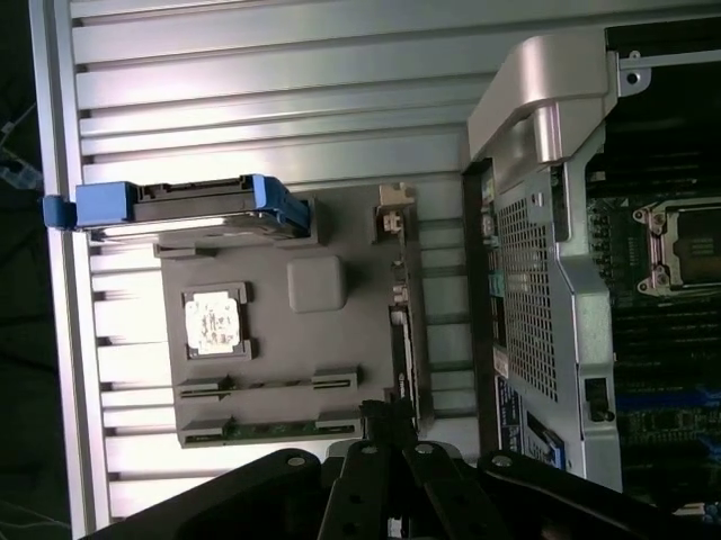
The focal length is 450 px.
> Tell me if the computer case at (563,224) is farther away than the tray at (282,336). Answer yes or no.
no
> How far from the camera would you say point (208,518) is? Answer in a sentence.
The camera is separated from point (208,518) by 8.0cm.
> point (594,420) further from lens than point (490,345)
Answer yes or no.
no
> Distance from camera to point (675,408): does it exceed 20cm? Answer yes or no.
yes
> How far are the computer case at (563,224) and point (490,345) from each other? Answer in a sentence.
The distance separating the computer case at (563,224) and point (490,345) is roughly 15.8cm.
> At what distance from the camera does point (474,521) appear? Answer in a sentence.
Point (474,521) has a depth from the camera of 7.5cm.
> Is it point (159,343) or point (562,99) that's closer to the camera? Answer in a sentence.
Of point (159,343) and point (562,99), nearest the camera position is point (562,99).
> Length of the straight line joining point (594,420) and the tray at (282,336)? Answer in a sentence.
Point (594,420) and the tray at (282,336) are 24.0cm apart.
